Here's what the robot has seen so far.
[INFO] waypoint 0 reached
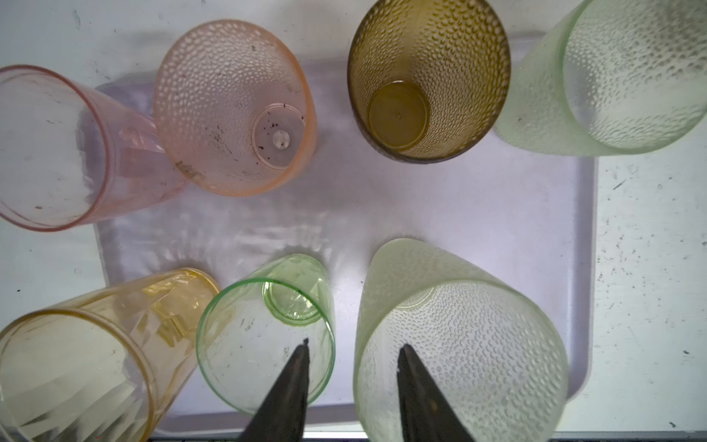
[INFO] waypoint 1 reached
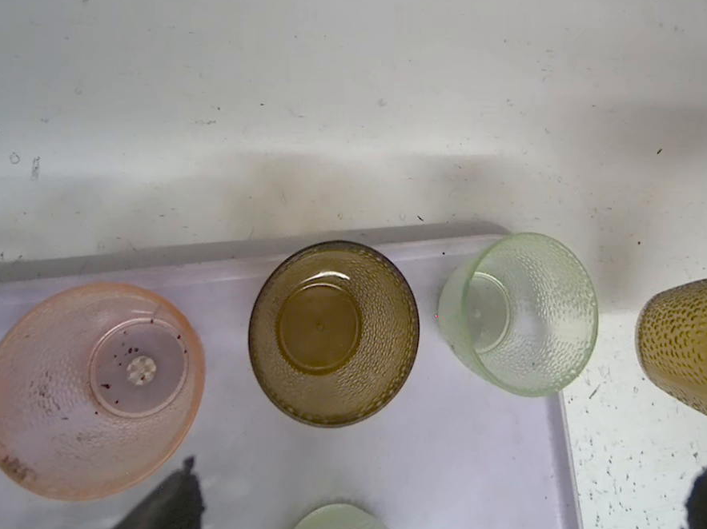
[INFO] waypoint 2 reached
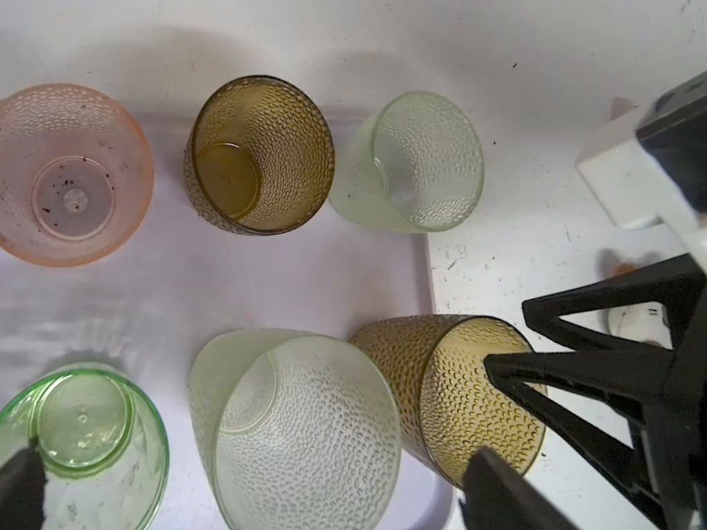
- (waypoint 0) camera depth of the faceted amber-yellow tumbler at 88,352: 16 cm.
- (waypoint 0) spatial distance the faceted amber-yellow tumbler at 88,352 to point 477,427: 23 cm.
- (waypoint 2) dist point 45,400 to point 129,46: 20 cm.
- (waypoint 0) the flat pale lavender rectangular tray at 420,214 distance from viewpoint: 20 cm.
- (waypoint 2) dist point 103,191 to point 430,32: 28 cm.
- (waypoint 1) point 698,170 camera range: 37 cm.
